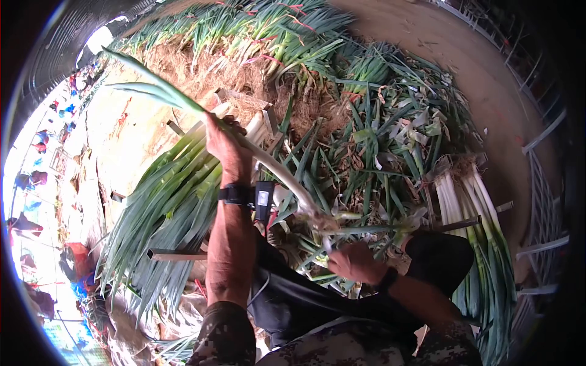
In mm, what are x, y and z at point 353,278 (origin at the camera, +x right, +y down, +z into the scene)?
(135, 205, 344)

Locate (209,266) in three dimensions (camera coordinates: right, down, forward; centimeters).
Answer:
(-13.8, 14.6, 27.6)

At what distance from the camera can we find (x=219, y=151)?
33.1 centimetres

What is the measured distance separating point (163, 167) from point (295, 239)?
0.62 m

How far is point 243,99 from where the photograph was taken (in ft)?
2.22

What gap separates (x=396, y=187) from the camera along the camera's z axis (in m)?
0.76

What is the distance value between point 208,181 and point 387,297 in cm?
59.6

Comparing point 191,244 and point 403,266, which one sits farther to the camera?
point 403,266

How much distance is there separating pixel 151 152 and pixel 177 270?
1000mm

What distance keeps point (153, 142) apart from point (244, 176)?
4.177ft

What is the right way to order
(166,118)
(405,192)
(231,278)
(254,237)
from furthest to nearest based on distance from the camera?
(166,118)
(405,192)
(254,237)
(231,278)

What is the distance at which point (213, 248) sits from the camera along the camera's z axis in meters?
0.29

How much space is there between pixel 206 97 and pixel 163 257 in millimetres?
1211

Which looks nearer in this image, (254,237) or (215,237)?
(215,237)

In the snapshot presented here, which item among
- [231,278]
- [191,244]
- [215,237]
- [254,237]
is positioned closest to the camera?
[231,278]

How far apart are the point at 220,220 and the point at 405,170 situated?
2.718 feet

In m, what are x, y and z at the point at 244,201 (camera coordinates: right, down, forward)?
(-0.080, 0.034, 0.320)

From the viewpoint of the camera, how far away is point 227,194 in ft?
1.03

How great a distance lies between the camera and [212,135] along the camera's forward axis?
1.085 ft

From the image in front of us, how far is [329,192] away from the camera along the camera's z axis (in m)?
0.86

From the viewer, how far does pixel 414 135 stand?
720 millimetres

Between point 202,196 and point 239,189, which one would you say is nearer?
point 239,189

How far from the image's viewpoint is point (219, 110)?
0.75 meters
